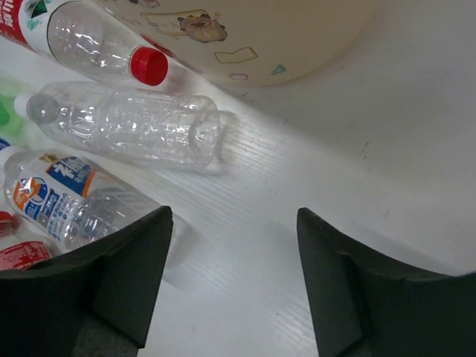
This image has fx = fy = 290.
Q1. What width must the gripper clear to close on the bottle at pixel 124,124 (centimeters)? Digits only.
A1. 7.0

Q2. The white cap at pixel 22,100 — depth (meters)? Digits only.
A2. 0.295

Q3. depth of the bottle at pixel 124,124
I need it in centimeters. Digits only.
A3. 27.4

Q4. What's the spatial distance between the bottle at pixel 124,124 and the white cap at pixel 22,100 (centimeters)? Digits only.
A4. 11.9

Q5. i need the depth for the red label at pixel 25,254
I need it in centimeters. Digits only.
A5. 29.0

